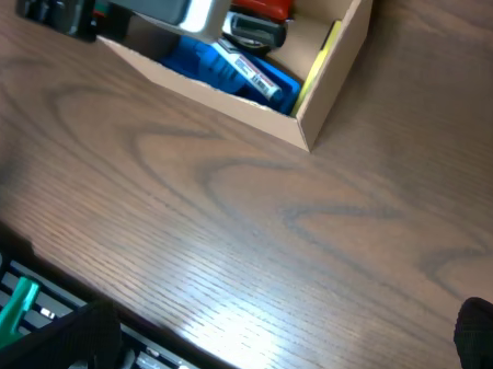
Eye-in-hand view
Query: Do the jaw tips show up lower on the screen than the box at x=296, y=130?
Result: Yes.
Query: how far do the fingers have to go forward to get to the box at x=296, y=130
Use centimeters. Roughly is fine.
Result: 21 centimeters more.
